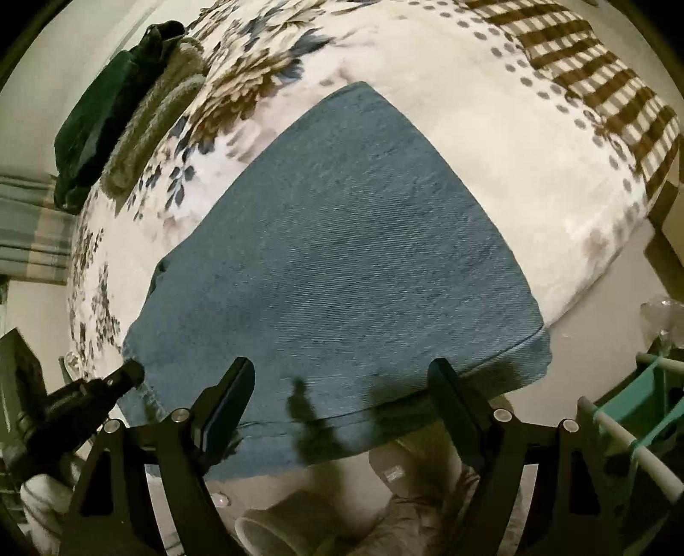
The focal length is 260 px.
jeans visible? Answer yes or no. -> yes
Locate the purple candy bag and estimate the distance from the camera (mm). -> There isn't a purple candy bag in this view.
